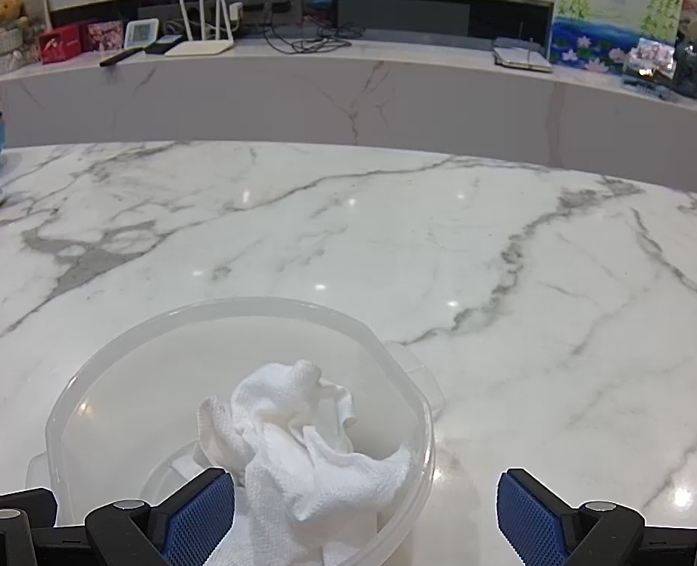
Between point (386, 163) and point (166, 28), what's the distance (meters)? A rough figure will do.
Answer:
Somewhere around 1.47 meters.
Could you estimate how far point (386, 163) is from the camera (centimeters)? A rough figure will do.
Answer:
I'd estimate 60 centimeters.
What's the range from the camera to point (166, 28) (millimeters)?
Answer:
Somewhere near 1691 millimeters.
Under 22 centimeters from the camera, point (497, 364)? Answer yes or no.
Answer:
no
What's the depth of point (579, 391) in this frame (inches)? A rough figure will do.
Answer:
Close to 12 inches.
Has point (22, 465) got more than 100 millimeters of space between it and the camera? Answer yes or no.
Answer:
yes
